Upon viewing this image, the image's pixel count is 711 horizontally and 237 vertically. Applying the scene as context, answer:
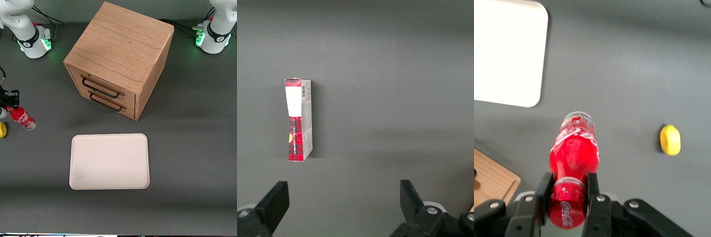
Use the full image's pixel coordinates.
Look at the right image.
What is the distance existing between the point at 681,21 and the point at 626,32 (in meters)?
0.148

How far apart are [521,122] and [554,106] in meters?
0.106

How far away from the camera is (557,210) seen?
0.127m

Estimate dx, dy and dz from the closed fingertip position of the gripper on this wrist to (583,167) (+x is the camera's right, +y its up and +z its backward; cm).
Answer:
(1.3, 1.3, -0.6)

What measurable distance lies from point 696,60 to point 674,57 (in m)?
0.061

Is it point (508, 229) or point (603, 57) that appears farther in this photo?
point (603, 57)

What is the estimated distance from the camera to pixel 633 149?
58.1 centimetres

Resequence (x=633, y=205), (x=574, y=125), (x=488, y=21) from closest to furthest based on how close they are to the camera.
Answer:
1. (x=633, y=205)
2. (x=574, y=125)
3. (x=488, y=21)

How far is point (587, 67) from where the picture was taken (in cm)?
51.6

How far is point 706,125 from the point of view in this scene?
0.589 metres

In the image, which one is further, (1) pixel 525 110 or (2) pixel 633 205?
(1) pixel 525 110

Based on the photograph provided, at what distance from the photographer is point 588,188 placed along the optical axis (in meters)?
0.123

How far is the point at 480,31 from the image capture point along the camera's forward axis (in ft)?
1.535

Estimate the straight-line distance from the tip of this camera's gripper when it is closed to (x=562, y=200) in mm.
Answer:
29

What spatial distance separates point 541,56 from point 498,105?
0.182 meters

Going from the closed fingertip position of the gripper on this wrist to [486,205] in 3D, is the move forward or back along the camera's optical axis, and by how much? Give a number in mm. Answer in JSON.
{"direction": "back", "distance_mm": 55}

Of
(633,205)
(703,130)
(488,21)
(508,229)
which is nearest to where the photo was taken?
(508,229)

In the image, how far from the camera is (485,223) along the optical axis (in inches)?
3.59

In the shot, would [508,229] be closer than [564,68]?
Yes

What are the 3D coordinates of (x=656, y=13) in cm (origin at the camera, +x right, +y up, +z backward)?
(16.8, 27.4, -50.7)

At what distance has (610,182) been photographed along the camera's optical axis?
23.49 inches

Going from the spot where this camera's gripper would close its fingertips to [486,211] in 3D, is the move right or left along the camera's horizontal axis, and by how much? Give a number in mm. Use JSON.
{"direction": "left", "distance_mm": 35}

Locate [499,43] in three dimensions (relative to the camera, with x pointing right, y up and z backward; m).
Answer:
(-0.243, 0.196, -0.479)

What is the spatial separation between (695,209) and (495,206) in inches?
28.38

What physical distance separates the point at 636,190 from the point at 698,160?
215 mm

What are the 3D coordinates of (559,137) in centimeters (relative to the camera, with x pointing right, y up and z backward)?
(-3.4, -1.9, -19.3)

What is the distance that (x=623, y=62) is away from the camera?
1.720ft
